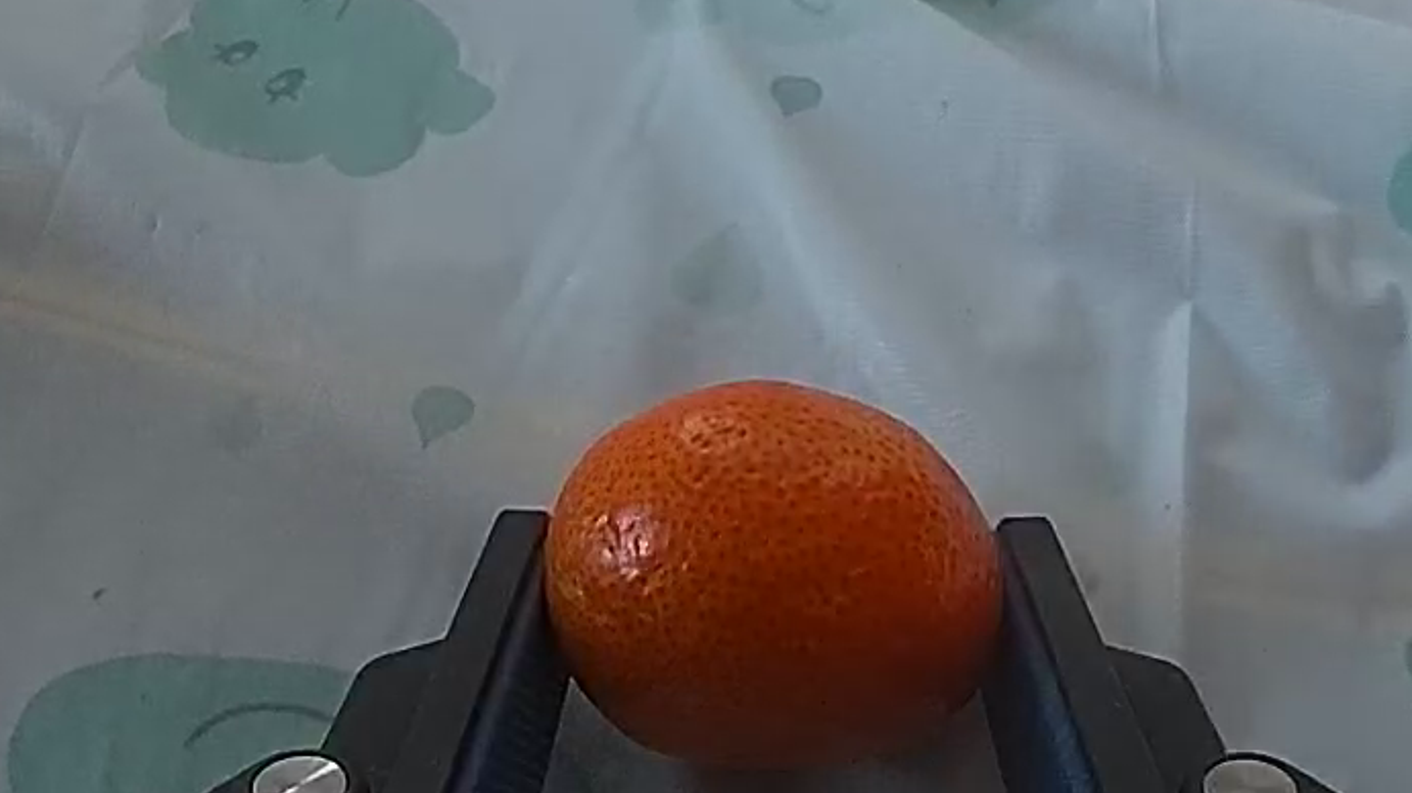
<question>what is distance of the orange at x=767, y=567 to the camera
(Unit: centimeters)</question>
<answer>Around 9.5cm.</answer>
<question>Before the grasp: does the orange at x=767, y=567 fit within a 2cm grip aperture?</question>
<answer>No.</answer>
